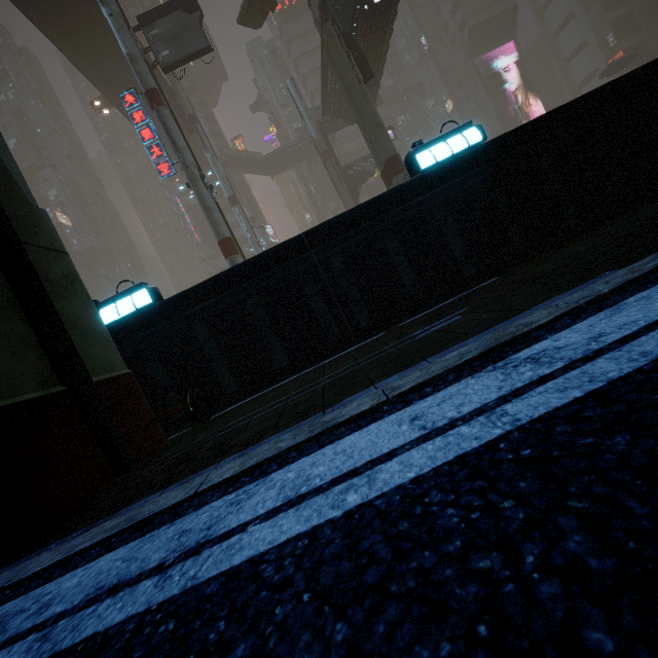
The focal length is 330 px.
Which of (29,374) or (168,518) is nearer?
(168,518)

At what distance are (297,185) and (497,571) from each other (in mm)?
82652

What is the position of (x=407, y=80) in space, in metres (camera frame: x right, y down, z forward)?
(13.98, -44.13, 58.47)

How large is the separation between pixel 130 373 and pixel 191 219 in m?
60.5

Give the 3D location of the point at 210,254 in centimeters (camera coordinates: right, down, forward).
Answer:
(-2083, -1308, 5772)

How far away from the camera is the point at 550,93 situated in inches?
3002

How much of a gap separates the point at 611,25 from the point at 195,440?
330 feet

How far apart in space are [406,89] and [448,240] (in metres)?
69.0

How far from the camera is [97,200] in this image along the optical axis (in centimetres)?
6569

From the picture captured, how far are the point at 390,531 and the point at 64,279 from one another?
16.0ft

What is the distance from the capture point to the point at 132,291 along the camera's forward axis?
207 inches

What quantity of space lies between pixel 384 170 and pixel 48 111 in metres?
76.7

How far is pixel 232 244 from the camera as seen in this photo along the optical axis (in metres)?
18.4

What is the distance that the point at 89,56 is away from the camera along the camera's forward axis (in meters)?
27.6

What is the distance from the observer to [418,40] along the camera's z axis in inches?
2290

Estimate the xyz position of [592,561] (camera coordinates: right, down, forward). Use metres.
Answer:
(0.46, 0.41, 0.58)

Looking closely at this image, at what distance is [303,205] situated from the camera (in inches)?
3127

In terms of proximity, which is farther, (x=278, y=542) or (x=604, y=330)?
(x=604, y=330)

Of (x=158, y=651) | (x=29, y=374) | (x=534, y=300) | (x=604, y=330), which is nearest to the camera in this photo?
(x=158, y=651)

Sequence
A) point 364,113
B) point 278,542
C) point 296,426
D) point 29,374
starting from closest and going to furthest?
point 278,542 < point 296,426 < point 29,374 < point 364,113

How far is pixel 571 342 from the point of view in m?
1.50

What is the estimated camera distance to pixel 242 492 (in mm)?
1694

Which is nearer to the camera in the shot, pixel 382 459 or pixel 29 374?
pixel 382 459
